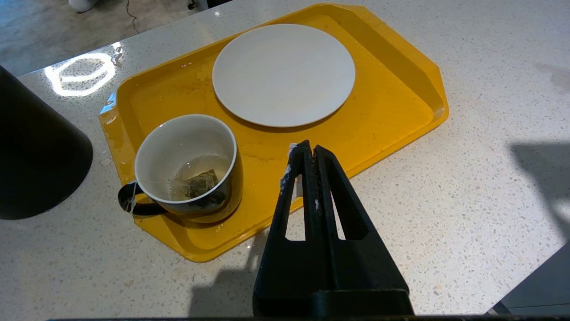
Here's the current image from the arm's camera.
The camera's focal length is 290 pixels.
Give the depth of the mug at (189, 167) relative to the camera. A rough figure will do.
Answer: Around 0.31 m
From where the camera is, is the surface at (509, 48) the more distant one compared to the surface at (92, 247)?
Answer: Yes
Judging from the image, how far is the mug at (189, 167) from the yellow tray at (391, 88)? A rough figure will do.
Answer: Around 0.30 m
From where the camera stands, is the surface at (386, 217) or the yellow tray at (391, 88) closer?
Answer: The surface at (386, 217)
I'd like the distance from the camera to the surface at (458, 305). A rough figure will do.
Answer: Around 0.28 m
